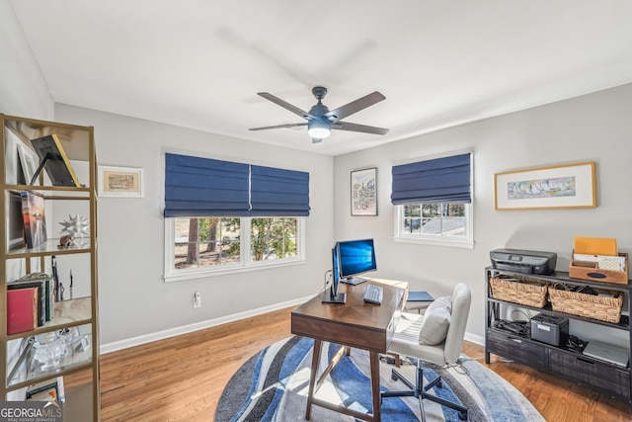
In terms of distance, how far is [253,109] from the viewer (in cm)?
275

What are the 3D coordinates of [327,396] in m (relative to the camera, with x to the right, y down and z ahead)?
(0.09, 1.42, 2.12)

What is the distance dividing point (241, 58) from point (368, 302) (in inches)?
77.0

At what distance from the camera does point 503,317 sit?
2846mm

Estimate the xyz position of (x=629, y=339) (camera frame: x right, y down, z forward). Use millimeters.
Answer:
(2250, 921, 1987)

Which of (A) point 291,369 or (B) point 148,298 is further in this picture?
(B) point 148,298

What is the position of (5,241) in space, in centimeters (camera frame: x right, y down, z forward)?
(-128, 13, 114)

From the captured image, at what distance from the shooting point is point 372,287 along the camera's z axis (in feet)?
7.72

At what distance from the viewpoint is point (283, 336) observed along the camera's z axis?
3158mm

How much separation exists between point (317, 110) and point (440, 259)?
242 centimetres

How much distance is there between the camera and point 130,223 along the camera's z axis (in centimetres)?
296

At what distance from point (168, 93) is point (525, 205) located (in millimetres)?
3504

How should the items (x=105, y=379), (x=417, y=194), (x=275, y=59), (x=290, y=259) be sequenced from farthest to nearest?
(x=290, y=259)
(x=417, y=194)
(x=105, y=379)
(x=275, y=59)

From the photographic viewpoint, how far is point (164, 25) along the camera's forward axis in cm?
156

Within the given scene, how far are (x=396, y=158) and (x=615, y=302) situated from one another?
8.44 feet

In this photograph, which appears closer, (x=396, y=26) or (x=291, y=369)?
(x=396, y=26)

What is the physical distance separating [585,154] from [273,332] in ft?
11.7

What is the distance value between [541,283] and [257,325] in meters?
3.05

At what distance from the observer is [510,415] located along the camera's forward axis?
6.35 ft

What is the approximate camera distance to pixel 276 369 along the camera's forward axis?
2.51m

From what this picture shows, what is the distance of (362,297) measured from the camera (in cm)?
221

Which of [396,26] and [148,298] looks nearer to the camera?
[396,26]

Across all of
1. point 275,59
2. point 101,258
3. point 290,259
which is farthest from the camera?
point 290,259
